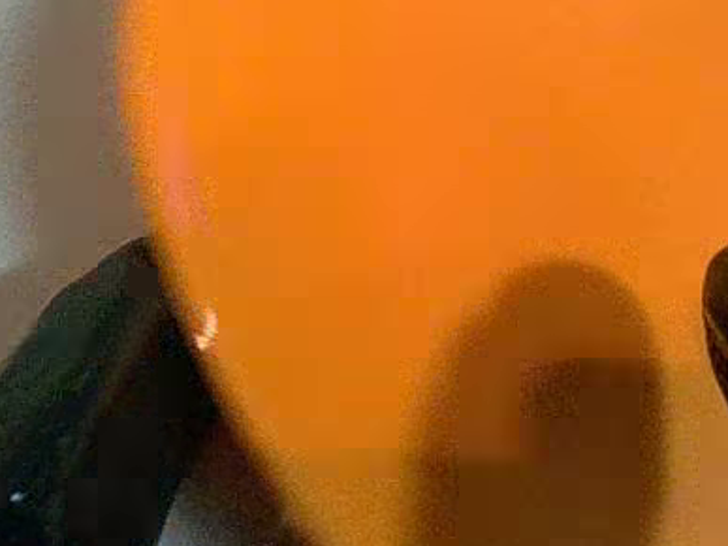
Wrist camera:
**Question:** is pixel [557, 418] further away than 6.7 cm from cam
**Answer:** Yes.

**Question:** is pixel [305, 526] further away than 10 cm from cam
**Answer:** No.

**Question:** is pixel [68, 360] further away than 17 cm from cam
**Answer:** No.

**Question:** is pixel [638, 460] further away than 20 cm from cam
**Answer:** No.

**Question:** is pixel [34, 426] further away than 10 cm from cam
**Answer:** No.

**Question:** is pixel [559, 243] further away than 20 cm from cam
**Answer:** No.

